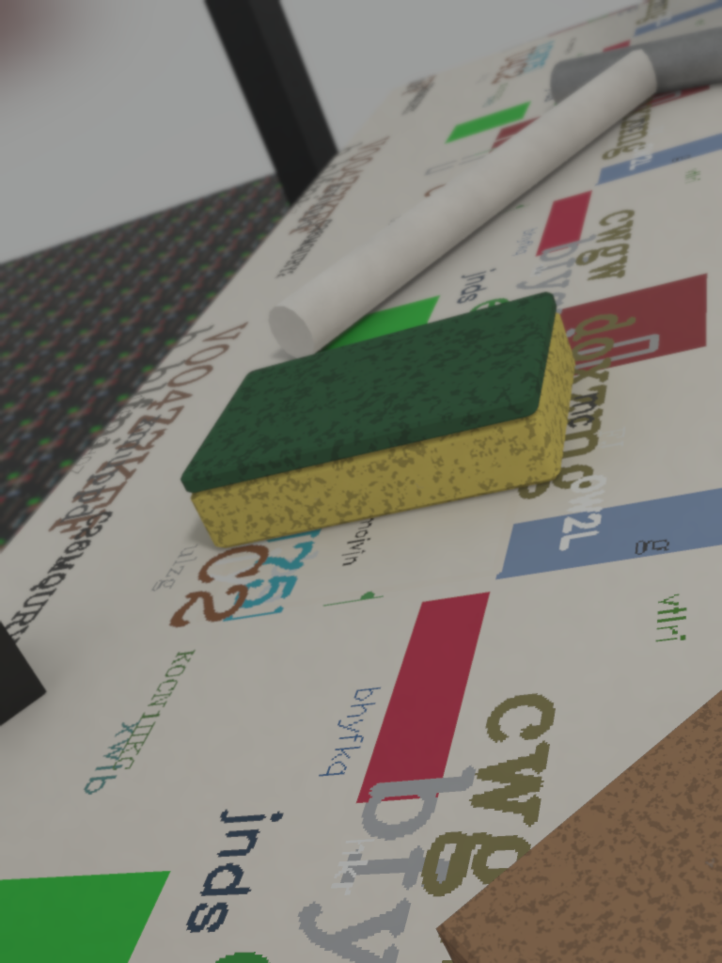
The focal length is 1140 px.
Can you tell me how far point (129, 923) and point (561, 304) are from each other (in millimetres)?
271

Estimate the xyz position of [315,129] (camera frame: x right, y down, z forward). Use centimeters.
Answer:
(-5.6, -43.3, 140.6)

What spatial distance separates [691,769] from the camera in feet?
0.492

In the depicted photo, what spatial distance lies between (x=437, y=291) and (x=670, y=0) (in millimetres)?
461

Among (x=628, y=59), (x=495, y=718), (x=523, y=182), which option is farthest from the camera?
(x=628, y=59)

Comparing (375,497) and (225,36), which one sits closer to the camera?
(375,497)

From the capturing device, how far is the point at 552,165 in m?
0.549

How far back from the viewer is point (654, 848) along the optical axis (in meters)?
0.142

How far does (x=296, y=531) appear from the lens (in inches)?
13.50

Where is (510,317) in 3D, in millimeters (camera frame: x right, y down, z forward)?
(46, -50, 352)

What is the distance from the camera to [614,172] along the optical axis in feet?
1.729

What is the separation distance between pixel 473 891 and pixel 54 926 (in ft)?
0.303

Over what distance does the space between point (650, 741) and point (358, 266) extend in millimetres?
294

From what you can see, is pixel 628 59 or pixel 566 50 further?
pixel 566 50

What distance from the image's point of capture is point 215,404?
46.4 cm

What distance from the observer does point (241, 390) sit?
1.265 feet

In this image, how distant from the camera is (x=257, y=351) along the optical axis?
1.645 feet

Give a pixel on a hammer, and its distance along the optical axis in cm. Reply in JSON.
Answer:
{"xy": [494, 181], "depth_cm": 52.1}
